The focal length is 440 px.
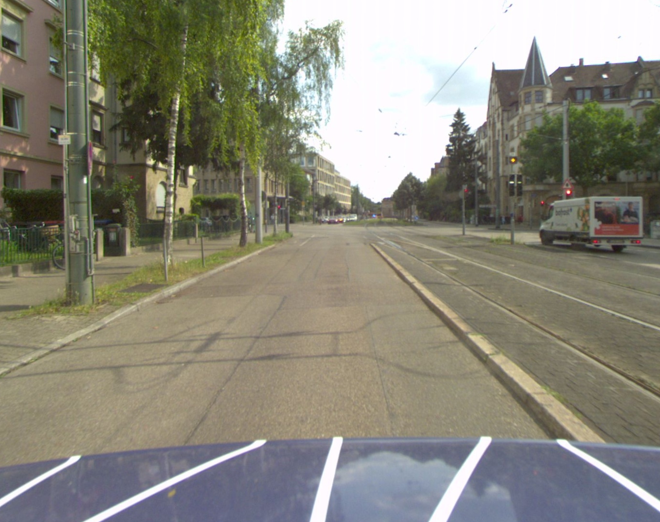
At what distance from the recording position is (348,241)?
2503 centimetres

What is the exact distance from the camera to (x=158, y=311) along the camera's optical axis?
8.52 metres

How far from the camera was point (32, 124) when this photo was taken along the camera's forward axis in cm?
1894

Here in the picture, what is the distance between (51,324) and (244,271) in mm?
7035

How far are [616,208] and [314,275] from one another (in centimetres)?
1292

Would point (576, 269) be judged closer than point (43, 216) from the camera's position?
Yes

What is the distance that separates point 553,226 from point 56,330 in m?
20.8

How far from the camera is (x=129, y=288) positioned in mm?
9839

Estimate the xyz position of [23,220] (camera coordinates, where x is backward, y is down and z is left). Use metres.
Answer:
(-16.23, -1.53, 11.24)

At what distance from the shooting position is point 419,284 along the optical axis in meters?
9.49

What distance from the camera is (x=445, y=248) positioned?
1916 centimetres

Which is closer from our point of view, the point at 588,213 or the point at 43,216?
the point at 43,216

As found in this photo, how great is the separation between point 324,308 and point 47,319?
175 inches

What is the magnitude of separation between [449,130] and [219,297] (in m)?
74.5

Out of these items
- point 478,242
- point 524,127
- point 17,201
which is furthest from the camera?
point 524,127

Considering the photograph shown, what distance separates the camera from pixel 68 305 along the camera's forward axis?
736 centimetres

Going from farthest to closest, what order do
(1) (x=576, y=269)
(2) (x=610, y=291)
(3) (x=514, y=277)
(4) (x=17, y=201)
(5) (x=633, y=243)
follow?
(5) (x=633, y=243) > (4) (x=17, y=201) > (1) (x=576, y=269) > (3) (x=514, y=277) > (2) (x=610, y=291)

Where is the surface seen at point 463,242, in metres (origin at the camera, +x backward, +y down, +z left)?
(-22.71, -1.00, -6.98)

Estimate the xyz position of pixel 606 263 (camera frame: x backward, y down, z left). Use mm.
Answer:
(-13104, 63, -8364)

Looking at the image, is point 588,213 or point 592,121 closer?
point 588,213

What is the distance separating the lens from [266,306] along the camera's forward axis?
328 inches

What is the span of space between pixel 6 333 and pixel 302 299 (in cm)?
476

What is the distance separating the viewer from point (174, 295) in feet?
31.9
